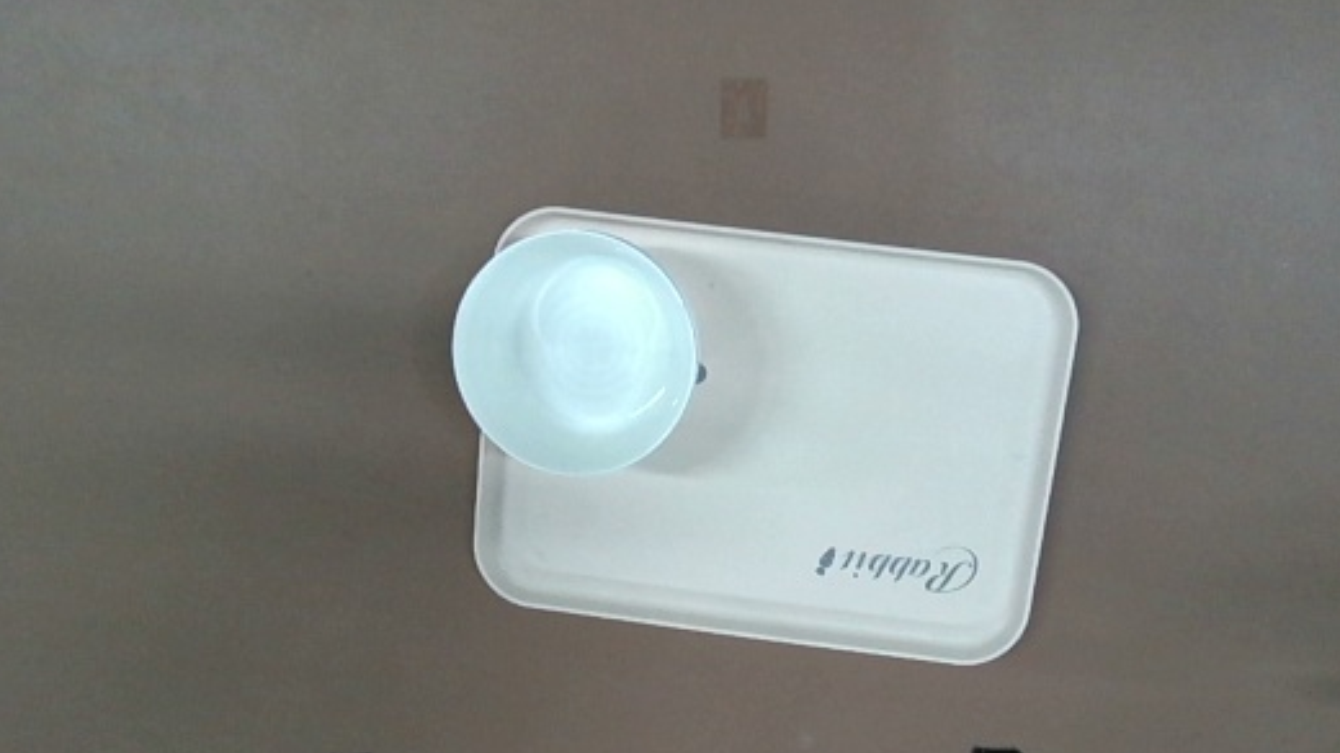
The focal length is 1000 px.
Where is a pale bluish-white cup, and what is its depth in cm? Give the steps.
Position in the image: (575, 362)
Edges: (454, 352), (697, 352)
Size in the image = 697 - 454 = 243 px
Physical size ~ 11.8 cm
Distance from the camera = focal length * physical size / size in the image = 1000 * 11.8 / 243 = 48.6 cm
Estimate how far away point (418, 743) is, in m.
0.585
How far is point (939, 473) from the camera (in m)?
0.538
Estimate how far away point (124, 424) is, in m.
0.564
